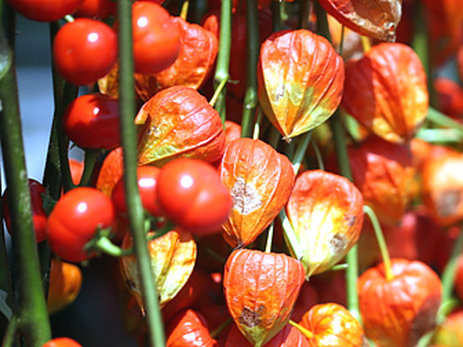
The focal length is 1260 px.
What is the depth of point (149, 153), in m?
0.562
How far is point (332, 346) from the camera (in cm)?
59.5
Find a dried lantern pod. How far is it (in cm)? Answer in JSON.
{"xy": [299, 80], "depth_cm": 57.6}
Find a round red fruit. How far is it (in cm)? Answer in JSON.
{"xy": [193, 196], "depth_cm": 50.0}
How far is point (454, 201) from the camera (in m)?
0.742
